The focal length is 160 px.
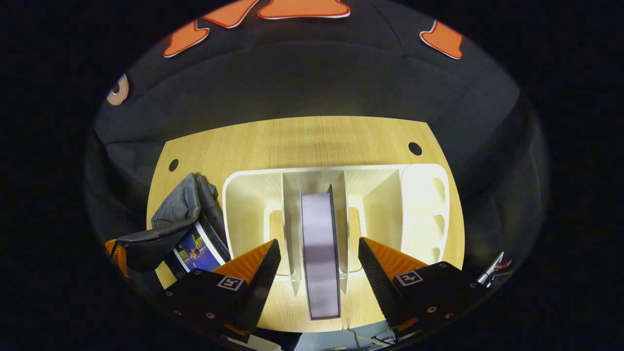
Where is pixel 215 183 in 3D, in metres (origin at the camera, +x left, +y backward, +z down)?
(0.282, -0.385, 0.011)

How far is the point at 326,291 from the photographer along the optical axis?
102 mm

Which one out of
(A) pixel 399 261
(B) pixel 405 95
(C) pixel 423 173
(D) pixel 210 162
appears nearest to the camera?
(A) pixel 399 261

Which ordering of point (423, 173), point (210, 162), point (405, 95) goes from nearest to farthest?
point (423, 173) < point (405, 95) < point (210, 162)

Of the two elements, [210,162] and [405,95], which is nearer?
[405,95]

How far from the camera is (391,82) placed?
284mm

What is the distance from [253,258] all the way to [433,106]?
2.022ft

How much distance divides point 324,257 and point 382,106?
0.484 meters

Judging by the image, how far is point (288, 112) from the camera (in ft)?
1.435

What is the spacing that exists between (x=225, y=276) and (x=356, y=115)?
1.770 feet

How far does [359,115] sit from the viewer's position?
1.511 feet

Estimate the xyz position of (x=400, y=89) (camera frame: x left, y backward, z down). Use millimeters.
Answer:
(-239, -307, -277)

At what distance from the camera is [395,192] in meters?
0.209

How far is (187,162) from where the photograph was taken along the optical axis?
1.363 feet

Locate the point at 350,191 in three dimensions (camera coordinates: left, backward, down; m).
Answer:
(-0.072, -0.293, 0.027)

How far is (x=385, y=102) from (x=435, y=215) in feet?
1.236

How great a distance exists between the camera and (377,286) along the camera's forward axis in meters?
0.080

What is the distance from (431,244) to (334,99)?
0.447 metres

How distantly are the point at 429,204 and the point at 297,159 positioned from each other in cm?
33.1

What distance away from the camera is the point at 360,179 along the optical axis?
229 mm

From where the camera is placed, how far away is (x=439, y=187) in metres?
0.195

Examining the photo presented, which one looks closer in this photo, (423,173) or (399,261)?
(399,261)

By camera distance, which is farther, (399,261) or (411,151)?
(411,151)
